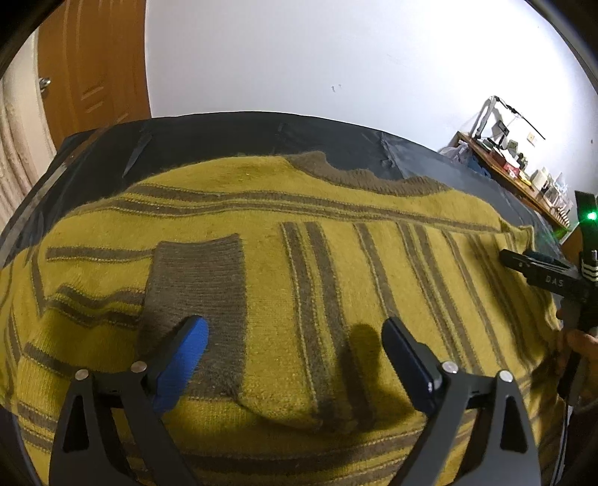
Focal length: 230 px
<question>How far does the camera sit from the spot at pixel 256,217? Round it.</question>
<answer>6 inches.</answer>
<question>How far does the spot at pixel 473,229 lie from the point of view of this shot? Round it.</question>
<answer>8 inches.</answer>
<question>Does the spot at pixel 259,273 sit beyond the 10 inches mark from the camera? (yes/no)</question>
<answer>No.</answer>
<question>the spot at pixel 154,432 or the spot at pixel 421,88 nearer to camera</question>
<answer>The spot at pixel 154,432.</answer>
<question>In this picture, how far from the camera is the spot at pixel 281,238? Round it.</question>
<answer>6 inches.</answer>
